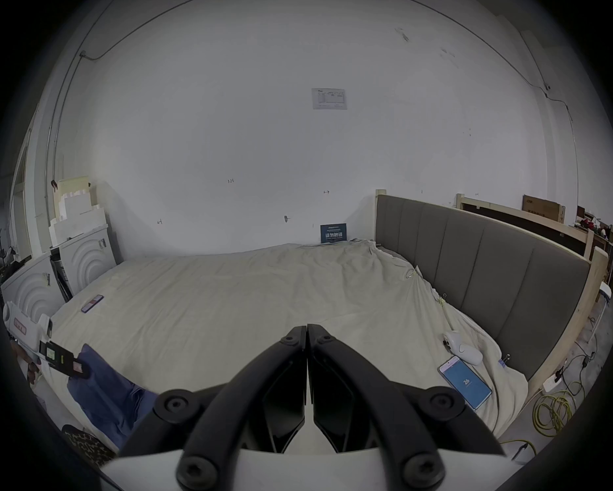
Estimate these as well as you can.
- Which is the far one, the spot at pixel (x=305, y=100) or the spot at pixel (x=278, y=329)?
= spot at pixel (x=305, y=100)
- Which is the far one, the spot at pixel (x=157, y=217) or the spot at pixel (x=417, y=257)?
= spot at pixel (x=157, y=217)
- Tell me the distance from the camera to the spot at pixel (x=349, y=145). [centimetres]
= 108.2
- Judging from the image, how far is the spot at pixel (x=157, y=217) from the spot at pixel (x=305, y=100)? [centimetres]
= 134.3
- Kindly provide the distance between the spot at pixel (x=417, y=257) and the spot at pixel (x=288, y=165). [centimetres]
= 90.0
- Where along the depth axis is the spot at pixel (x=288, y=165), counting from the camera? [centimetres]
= 110.2
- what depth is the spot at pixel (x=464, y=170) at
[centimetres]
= 114.9
